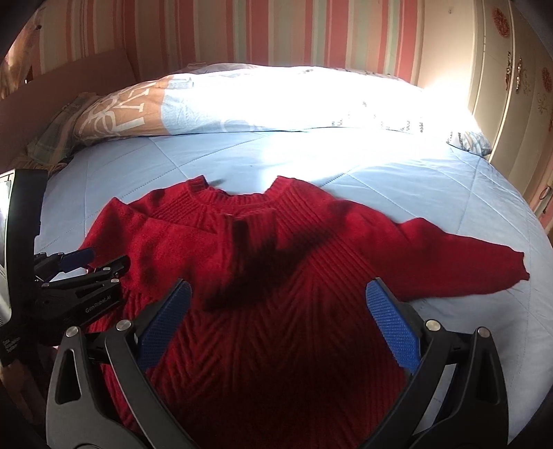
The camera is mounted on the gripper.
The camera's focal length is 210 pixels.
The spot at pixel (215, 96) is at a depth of 20.0 in.
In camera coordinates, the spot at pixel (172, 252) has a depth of 9.7 in.
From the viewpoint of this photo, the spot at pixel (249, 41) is 40.2 in away.
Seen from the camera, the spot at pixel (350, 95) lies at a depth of 20.0 in.
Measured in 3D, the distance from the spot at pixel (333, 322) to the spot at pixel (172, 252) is 8.1 in.
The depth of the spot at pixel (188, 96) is 20.0 in.
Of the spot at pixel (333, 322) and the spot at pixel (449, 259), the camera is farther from the spot at pixel (449, 259).
